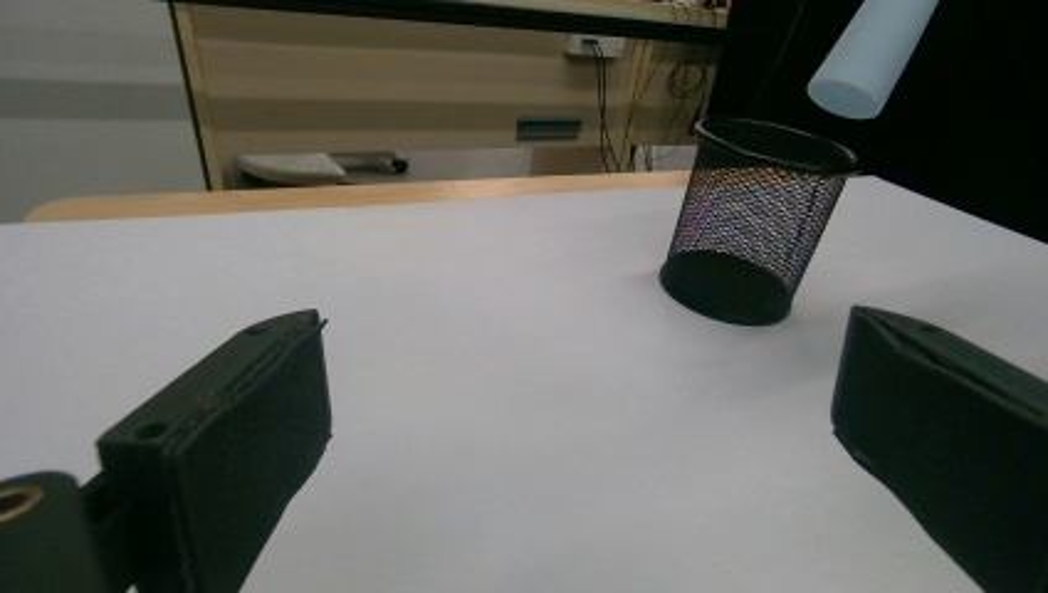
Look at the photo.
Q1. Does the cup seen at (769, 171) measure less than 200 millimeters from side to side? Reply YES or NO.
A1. YES

